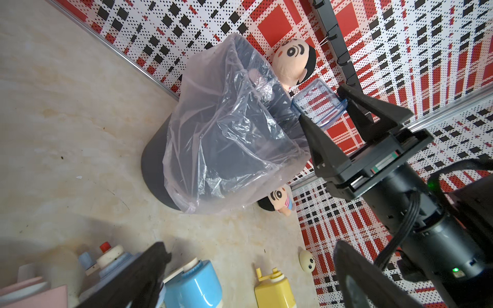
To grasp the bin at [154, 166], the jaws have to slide left.
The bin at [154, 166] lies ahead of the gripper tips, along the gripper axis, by 0.21 metres.
